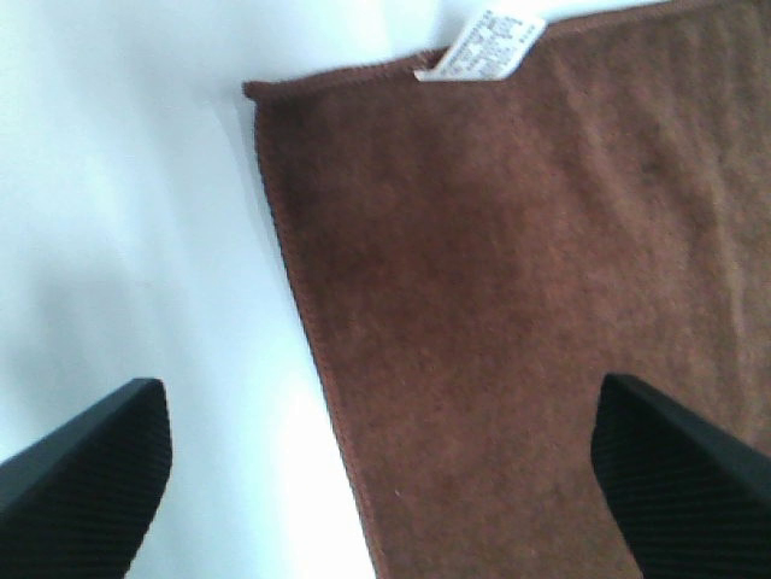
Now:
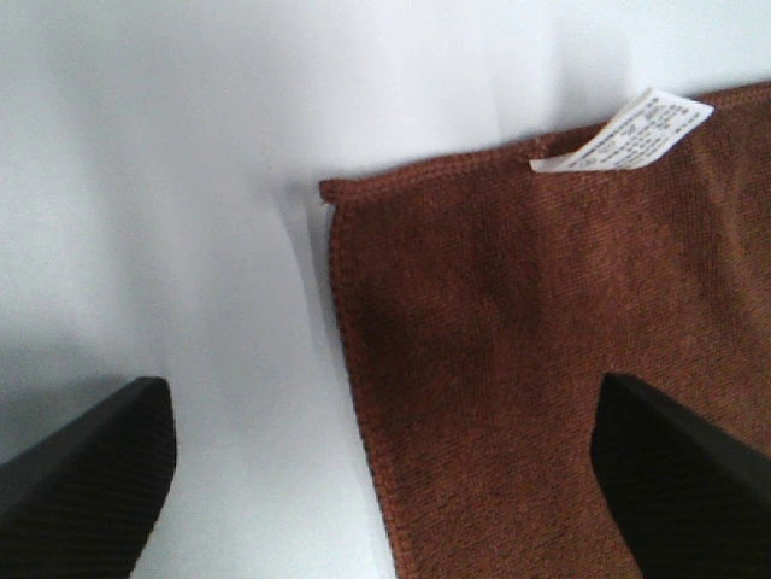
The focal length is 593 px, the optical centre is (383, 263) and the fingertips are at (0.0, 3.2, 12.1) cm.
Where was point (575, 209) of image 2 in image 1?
[456, 113]
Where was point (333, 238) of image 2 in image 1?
[257, 128]
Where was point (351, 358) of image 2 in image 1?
[285, 245]
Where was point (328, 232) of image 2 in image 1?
[253, 125]
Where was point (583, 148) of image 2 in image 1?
[446, 56]
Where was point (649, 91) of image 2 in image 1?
[484, 7]
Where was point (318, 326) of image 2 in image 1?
[254, 207]
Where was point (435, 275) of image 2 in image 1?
[344, 164]
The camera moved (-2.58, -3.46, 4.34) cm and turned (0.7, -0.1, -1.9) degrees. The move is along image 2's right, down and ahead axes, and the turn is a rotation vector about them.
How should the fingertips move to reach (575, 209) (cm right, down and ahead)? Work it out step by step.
Match in image 1: (456, 113)
Lens distortion: small
Corrected for the turn = (456, 113) rotated by (-0.7, 0.1, 1.9) degrees = (462, 123)
Shift in x = 462 - 575 = -113 px
Pixels from centre = 462 - 383 = 79 px
Depth = (focal length * move right - pixels from centre * move ahead) / shift = (593 * (-2.58) - 79 * 4.34) / (-113) = (-1529.94 - 342.86) / (-113) = -1872.8 / (-113) = 16.6 cm
Right of the camera = (x - centre x) * depth / focal length = (575 - 383) * 16.6 / 593 = 5.4 cm
Down from the camera = (y - centre y) * depth / focal length = (209 - 263) * 16.6 / 593 = -1.5 cm
From the fingertips = (right, down, depth) - fingertips = (5.4, -1.5, 16.6) - (0.0, 3.2, 12.1) = (5.4, -4.7, 4.5) cm
Between the fingers? no
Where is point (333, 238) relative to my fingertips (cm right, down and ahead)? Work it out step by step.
Match in image 1: (257, 128)
Lens distortion: small
Corrected for the turn = (257, 128) rotated by (-0.7, 0.1, 1.9) degrees = (263, 132)
Shift in y = 132 - 238 = -106 px
Pixels from centre = 132 - 263 = -131 px
Depth = (focal length * move down - pixels from centre * move ahead) / shift = (593 * (-3.46) - (-131) * 4.34) / (-106) = (-2051.78 - (-568.54)) / (-106) = -1483.24 / (-106) = 14.0 cm
Right of the camera = (x - centre x) * depth / focal length = (333 - 383) * 14.0 / 593 = -1.2 cm
Down from the camera = (y - centre y) * depth / focal length = (238 - 263) * 14.0 / 593 = -0.6 cm
From the fingertips = (right, down, depth) - fingertips = (-1.2, -0.6, 14.0) - (0.0, 3.2, 12.1) = (-1.2, -3.8, 1.9) cm
Between the fingers? no
